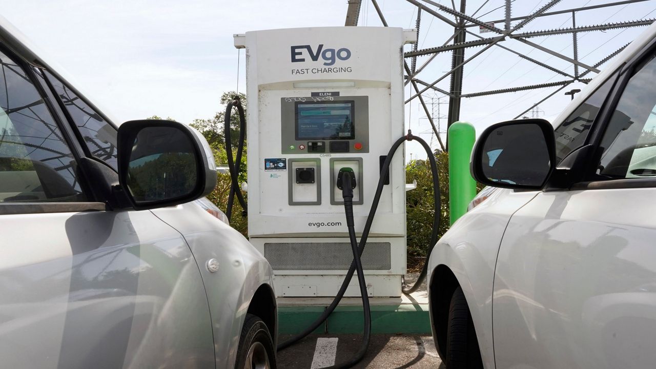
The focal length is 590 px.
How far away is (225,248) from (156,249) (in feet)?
2.09

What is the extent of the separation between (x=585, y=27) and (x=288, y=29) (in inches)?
349

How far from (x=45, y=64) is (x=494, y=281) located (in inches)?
62.7

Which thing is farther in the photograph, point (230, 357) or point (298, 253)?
point (298, 253)

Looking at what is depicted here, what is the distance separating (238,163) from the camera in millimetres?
5090

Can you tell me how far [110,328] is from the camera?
1313mm

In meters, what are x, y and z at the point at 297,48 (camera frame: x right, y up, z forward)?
(-0.26, 1.17, 5.05)

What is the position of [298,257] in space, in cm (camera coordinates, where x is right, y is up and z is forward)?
(-26, -65, 528)

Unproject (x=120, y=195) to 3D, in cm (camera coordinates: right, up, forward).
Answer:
(-59, -3, 166)

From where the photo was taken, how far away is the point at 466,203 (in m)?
5.56

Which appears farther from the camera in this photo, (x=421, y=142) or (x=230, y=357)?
(x=421, y=142)

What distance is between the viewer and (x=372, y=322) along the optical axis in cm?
501

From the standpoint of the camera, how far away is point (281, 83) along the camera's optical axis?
5098 millimetres

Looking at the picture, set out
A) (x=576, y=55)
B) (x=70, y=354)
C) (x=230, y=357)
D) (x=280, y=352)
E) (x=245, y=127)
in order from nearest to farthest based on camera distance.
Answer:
(x=70, y=354)
(x=230, y=357)
(x=280, y=352)
(x=245, y=127)
(x=576, y=55)

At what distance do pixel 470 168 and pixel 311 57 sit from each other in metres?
3.09

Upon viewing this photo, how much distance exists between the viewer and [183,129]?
1.75 metres

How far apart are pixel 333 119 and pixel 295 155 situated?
0.46 m

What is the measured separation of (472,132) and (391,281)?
5.33 feet

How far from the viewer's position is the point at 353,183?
5.07 m

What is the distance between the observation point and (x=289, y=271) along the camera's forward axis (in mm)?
5277

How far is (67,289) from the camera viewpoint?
1203mm

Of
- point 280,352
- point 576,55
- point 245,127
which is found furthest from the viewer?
point 576,55

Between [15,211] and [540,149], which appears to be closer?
[15,211]
